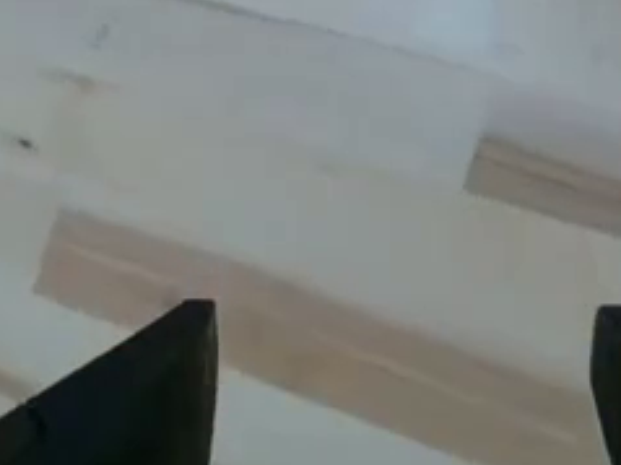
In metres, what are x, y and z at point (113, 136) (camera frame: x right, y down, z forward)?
(-0.080, -0.039, 0.343)

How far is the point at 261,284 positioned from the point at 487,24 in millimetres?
129

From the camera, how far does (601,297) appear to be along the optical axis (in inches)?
11.67

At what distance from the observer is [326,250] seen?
320 millimetres

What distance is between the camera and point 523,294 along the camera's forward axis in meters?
0.303

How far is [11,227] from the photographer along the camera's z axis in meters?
0.352

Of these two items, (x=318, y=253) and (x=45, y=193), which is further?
(x=45, y=193)

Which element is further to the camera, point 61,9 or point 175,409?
point 61,9

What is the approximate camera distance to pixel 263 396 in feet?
1.062

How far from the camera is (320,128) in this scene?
32.3 cm

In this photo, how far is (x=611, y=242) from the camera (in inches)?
11.66

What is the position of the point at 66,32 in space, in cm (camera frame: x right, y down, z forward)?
(-10.1, -8.3, 35.0)

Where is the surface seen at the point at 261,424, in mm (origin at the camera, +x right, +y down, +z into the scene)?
(-18, 72, 324)

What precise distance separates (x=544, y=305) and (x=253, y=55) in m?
0.145

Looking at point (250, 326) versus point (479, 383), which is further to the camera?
point (250, 326)

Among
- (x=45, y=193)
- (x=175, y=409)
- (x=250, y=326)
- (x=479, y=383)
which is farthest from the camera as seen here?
(x=45, y=193)

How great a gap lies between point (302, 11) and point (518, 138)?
9.7 centimetres

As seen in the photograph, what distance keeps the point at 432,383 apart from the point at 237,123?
0.405ft

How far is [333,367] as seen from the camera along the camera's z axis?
1.043 ft

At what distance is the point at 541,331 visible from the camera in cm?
30.1

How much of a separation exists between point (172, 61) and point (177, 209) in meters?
0.060

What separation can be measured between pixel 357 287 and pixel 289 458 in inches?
2.72

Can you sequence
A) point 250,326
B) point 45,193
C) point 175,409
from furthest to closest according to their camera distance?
point 45,193 → point 250,326 → point 175,409
